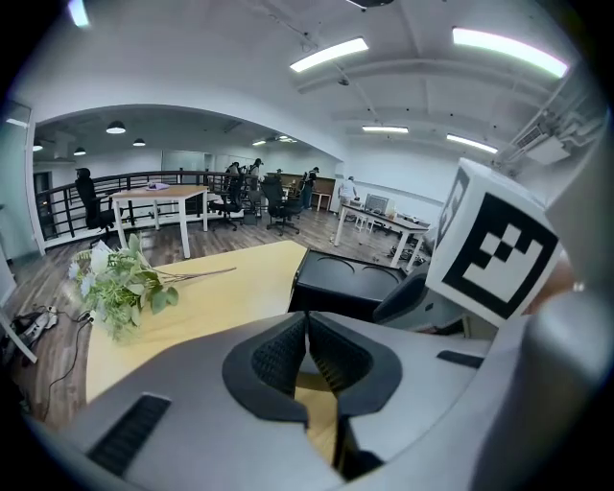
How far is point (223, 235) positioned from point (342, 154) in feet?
15.74

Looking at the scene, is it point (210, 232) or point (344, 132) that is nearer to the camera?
point (210, 232)

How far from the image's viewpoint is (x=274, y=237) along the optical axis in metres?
2.35

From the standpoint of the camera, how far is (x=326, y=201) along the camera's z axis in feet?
18.64

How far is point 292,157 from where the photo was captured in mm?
5142

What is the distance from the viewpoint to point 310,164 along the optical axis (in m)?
5.17

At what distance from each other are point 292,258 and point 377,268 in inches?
9.33

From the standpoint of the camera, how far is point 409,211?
13.184 ft

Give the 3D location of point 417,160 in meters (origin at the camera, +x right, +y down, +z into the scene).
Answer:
(3.386, -2.516, 3.399)

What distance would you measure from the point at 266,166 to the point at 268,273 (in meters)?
5.93

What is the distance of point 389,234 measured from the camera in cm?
415.8

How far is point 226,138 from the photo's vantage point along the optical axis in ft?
14.43

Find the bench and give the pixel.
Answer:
(206, 307)

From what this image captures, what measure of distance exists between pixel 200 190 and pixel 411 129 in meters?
5.22

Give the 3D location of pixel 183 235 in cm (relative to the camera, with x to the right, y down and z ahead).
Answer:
(-128.9, -8.4, 126.2)

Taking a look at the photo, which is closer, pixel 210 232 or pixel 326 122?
pixel 210 232

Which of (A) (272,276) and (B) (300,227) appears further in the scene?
(B) (300,227)

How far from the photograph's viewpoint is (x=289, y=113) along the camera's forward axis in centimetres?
271.5

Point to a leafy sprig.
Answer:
(119, 283)
